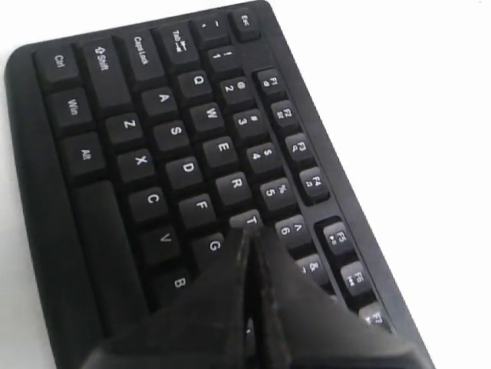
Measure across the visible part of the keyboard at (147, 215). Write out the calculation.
True size: about 14.3 cm
Endpoints: (29, 238), (346, 177)
Apparent size = sqrt((346 - 29)^2 + (238 - 177)^2) = 323 px
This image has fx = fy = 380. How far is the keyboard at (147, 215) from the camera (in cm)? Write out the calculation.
Distance from the camera = focal length * true size / apparent size = 380 * 14.3 / 323 = 16.8 cm
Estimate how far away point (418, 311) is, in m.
0.20
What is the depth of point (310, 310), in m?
0.07
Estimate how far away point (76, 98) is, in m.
0.17
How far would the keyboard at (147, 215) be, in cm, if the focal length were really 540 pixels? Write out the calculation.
Distance from the camera = focal length * true size / apparent size = 540 * 14.3 / 323 = 23.9 cm
